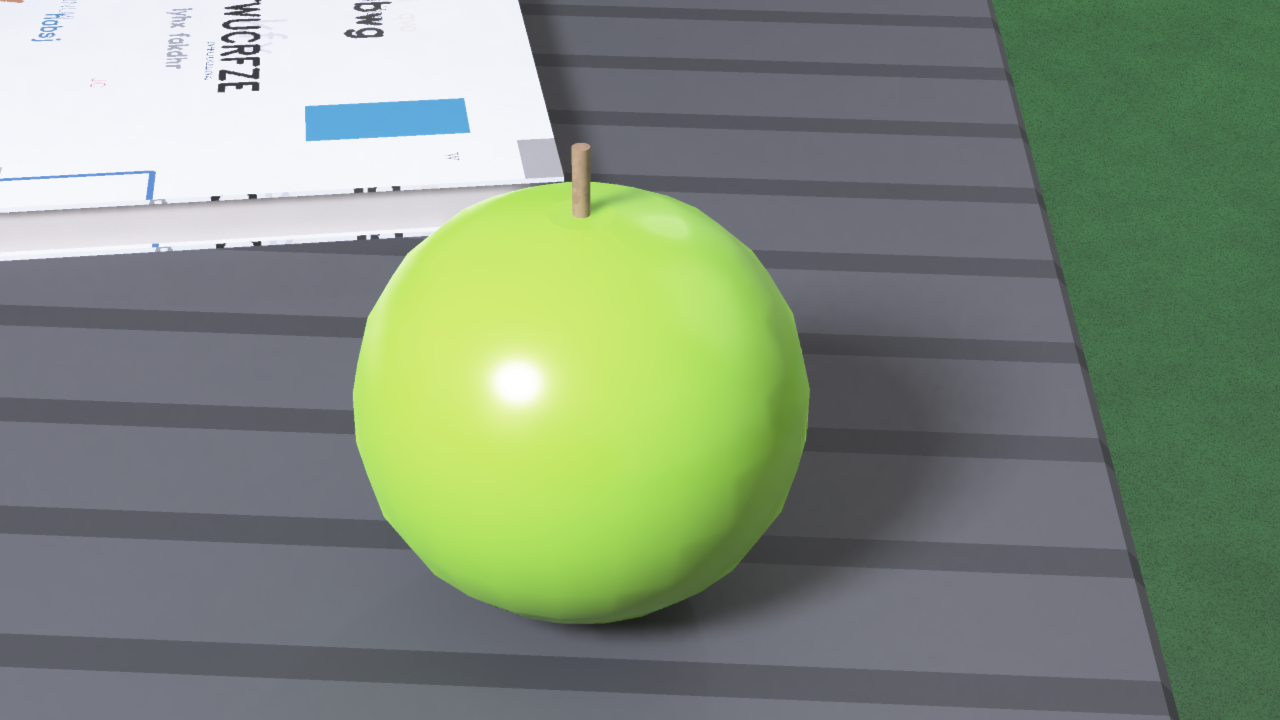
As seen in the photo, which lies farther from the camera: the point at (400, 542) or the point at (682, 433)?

the point at (400, 542)

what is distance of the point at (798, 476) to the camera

33.2 centimeters

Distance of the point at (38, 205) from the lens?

38.6 centimeters

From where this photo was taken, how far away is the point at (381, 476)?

28.0 centimeters

